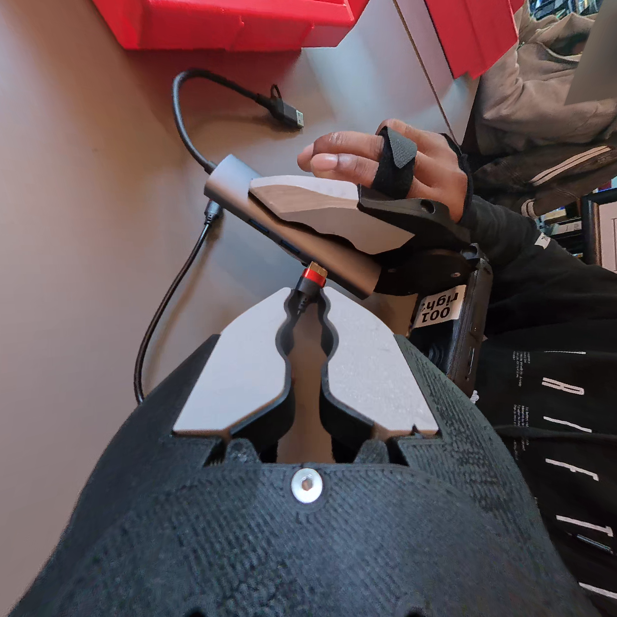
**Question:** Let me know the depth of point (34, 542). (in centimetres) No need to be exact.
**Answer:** Somewhere near 12cm.

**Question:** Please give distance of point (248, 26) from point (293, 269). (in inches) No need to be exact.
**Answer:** About 7in, straight-line.

